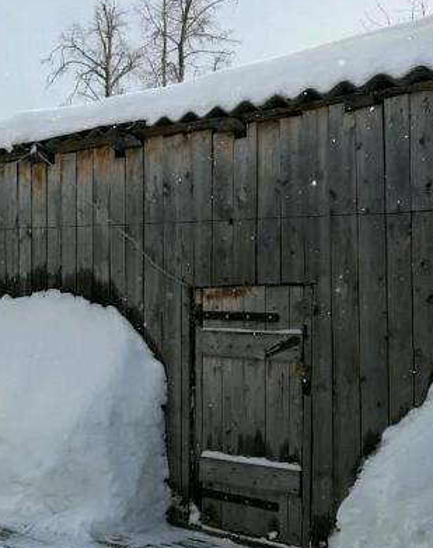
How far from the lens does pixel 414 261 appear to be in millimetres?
4833

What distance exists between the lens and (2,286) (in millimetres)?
7457

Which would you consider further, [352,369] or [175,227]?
[175,227]

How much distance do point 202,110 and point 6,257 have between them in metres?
3.24

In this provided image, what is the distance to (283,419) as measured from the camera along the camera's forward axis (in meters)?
5.37

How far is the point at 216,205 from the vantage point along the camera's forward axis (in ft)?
19.0

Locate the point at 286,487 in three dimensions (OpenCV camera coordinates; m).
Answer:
(0.58, 1.78, 5.28)

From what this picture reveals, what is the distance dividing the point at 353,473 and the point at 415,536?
1053 millimetres

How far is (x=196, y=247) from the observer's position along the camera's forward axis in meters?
5.90

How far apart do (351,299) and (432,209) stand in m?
0.90

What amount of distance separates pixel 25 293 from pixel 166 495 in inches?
113

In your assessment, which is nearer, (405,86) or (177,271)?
(405,86)

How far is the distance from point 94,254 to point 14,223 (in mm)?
1355

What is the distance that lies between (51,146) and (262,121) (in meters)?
2.45

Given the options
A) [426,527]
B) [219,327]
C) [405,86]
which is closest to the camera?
[426,527]

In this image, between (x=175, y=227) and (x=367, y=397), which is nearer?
(x=367, y=397)

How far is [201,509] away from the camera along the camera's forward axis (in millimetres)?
5791

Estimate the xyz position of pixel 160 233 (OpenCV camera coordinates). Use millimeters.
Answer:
(-549, -396, 6142)

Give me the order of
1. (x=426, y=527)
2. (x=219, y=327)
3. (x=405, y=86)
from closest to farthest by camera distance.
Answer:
1. (x=426, y=527)
2. (x=405, y=86)
3. (x=219, y=327)

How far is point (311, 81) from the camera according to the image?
5.03m

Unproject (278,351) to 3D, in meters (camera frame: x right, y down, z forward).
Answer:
(0.52, 0.66, 5.40)

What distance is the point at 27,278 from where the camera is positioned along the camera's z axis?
23.6 ft

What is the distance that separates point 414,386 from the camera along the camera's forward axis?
477cm
